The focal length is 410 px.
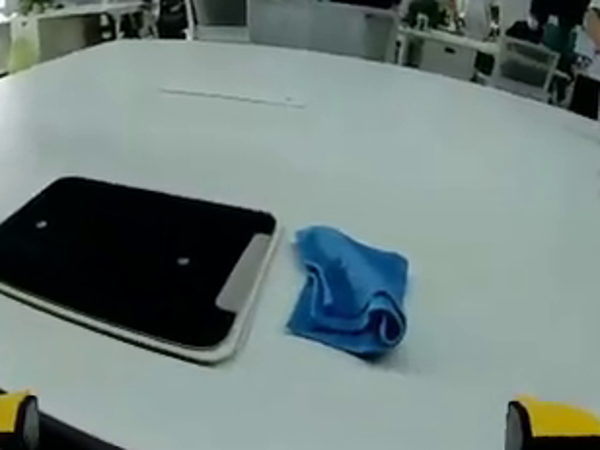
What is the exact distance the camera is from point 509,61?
7.749 ft

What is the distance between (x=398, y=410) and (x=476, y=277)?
15.0cm

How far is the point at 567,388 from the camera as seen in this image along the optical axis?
21.3 centimetres

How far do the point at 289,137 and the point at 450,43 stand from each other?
2561mm

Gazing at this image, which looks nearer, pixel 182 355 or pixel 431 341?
pixel 182 355

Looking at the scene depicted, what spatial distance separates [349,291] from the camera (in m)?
0.236

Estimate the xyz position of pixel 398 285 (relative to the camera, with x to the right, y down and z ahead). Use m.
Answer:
(0.058, 0.035, 0.236)

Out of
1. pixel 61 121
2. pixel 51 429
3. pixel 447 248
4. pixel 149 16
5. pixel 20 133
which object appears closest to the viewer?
pixel 51 429

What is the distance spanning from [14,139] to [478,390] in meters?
0.582

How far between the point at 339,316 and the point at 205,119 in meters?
0.405

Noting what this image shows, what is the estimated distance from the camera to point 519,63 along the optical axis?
2.349m

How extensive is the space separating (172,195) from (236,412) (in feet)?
0.721

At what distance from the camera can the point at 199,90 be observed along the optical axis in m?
0.677

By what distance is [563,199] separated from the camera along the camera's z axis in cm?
47.2

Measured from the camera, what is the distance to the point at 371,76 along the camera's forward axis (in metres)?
0.931

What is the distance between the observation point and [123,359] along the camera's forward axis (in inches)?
8.12

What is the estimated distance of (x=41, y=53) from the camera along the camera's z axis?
3029 mm

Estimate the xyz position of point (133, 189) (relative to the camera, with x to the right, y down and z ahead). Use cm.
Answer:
(-15.3, -3.3, 35.7)

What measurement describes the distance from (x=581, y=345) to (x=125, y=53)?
45.59 inches

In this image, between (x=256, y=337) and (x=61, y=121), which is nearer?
(x=256, y=337)

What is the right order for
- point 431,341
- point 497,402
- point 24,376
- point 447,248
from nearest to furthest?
point 24,376 → point 497,402 → point 431,341 → point 447,248

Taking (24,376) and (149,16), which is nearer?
(24,376)

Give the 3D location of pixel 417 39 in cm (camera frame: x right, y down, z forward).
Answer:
(86.9, -130.2, 263.9)
